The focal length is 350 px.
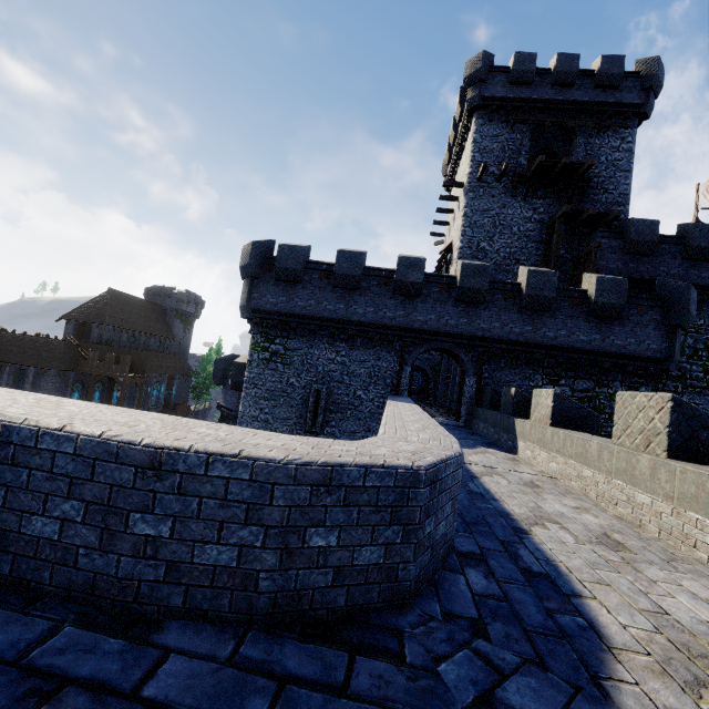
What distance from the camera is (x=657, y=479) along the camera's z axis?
506 centimetres

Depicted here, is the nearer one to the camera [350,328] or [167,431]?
[167,431]

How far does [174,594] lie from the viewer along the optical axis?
2143 mm

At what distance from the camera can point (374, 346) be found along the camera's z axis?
703 inches

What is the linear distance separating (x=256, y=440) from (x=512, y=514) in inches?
163

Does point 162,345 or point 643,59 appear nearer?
point 643,59

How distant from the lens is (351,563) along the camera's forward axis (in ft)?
7.85

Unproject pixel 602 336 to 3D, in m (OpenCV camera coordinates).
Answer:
(11.39, -0.84, 16.31)

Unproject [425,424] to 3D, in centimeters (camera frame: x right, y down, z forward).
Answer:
(111, 109, 550)

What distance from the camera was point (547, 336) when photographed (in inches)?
652

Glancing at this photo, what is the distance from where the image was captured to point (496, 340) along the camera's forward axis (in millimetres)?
16797

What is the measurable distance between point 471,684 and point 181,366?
67175mm

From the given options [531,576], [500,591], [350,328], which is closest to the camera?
[500,591]

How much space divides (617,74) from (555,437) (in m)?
25.4

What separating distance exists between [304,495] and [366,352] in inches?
616

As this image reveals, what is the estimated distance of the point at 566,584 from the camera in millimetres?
3217

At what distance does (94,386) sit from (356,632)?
52.6m

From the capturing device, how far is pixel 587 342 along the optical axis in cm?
1634

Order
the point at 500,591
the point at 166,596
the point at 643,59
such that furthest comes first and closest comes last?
1. the point at 643,59
2. the point at 500,591
3. the point at 166,596

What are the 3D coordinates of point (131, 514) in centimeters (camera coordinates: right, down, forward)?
(-136, 97, 215)

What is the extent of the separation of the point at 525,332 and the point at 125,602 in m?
17.5

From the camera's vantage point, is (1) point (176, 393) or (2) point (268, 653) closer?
(2) point (268, 653)

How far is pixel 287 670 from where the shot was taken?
1.88 meters
